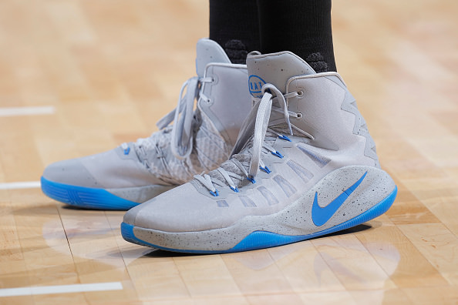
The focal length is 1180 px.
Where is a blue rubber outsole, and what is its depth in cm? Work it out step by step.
Pixel: (269, 236)
Opposite edges: (128, 240), (392, 203)
Span in the image = √((392 − 128)² + (240 − 203)²) = 267 px
Actual span ≈ 29.5 cm
Depth = focal length × actual span / span in the image = 1180 × 29.5 / 267 = 130.4 cm
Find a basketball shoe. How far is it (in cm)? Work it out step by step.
Pixel: (276, 172)
Opposite edges: (149, 246), (362, 116)
Span in the image = √((362 − 149)² + (246 − 116)²) = 250 px
Actual span ≈ 27.9 cm
Depth = focal length × actual span / span in the image = 1180 × 27.9 / 250 = 131.7 cm
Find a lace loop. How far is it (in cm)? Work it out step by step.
Pixel: (183, 119)
Opposite edges: (174, 156), (193, 77)
Span in the image = √((193 − 174)² + (156 − 77)²) = 81 px
Actual span ≈ 10.2 cm
Depth = focal length × actual span / span in the image = 1180 × 10.2 / 81 = 148.6 cm
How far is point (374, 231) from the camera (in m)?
1.359
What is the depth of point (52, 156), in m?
1.683
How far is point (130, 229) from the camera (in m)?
1.276
